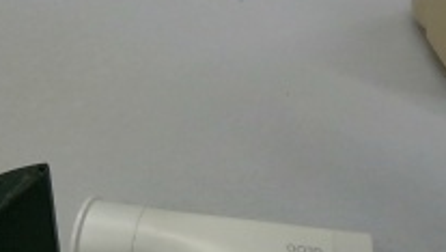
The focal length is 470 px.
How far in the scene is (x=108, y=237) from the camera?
0.135 m

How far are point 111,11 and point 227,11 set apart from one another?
0.065 m

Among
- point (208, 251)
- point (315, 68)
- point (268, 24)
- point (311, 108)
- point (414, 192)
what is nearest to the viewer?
point (208, 251)

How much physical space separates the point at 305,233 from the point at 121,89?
0.386 feet

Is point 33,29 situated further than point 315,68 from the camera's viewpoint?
Yes

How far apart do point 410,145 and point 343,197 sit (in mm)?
40

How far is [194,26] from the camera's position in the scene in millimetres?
252

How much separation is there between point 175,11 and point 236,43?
0.149 feet

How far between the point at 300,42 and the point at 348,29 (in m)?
0.029

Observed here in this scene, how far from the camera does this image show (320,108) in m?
0.205

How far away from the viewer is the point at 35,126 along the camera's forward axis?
20.2 centimetres

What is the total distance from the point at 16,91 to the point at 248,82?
10.7 centimetres

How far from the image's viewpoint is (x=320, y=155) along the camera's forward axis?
0.186 meters

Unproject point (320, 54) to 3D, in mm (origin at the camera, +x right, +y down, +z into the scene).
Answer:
(48, -35, 232)

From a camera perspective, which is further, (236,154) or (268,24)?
(268,24)

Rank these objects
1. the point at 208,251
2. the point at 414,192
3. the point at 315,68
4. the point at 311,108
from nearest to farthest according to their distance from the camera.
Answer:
the point at 208,251 < the point at 414,192 < the point at 311,108 < the point at 315,68

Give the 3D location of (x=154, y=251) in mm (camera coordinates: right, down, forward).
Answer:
(-20, 36, 133)

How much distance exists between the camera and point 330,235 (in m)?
0.136

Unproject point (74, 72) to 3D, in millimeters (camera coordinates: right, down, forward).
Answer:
(-71, -26, 227)

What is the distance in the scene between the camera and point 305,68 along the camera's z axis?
0.739 ft

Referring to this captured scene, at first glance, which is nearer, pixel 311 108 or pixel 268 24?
pixel 311 108

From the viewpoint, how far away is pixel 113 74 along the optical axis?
22.6cm

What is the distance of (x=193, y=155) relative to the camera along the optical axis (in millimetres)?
188
